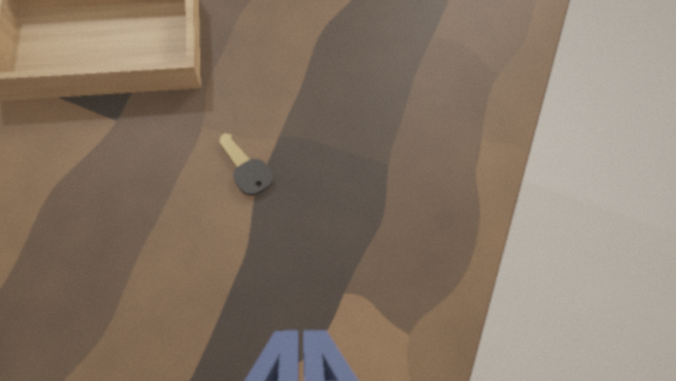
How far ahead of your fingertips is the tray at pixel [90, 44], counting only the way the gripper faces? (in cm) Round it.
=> About 24 centimeters.
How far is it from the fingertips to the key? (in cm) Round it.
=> 18 centimeters away.
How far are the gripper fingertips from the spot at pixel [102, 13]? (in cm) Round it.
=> 30 centimeters from the fingertips.
